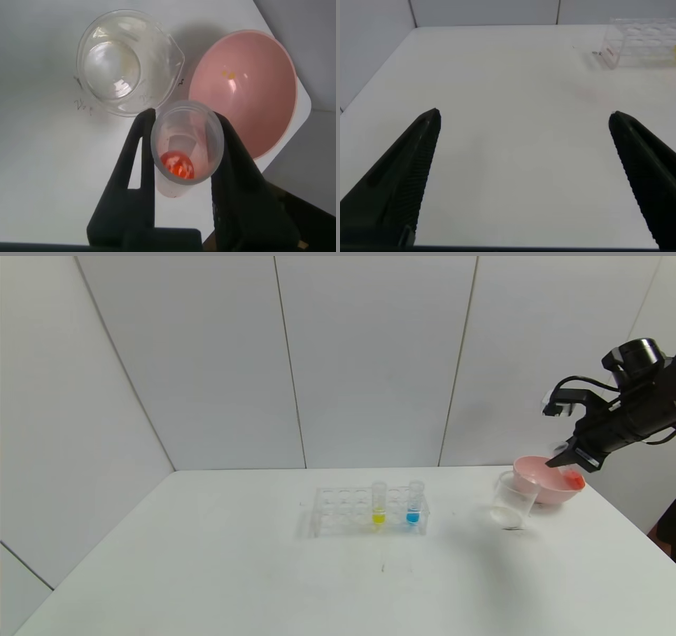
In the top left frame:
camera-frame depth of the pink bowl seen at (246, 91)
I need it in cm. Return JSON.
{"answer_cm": 32.1}
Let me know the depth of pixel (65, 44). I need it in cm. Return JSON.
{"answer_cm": 24.6}
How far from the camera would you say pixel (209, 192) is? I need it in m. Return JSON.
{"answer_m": 0.354}
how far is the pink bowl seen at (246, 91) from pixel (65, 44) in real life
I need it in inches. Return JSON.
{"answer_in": 9.4}
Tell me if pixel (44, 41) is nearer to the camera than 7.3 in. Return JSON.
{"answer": false}
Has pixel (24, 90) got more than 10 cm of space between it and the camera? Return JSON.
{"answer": true}
